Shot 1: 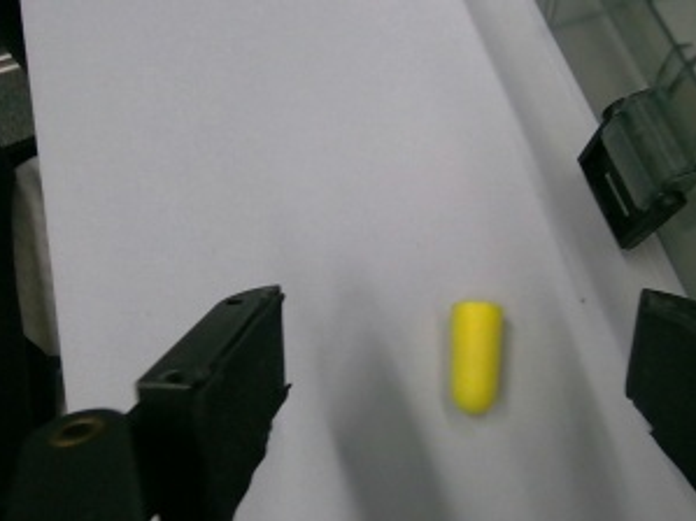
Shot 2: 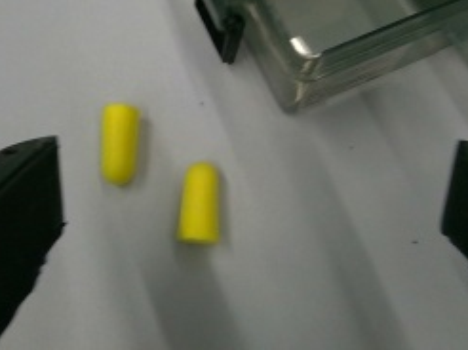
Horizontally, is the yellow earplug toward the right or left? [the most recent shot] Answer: Left
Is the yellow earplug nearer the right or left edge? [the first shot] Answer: Right
